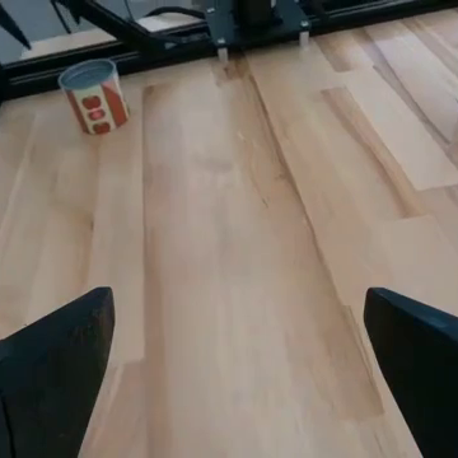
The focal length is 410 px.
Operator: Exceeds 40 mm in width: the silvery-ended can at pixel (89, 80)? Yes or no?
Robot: yes
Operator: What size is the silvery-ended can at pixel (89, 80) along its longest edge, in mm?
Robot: It measures roughly 85 mm.
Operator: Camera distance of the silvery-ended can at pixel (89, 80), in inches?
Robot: Around 17.6 in.
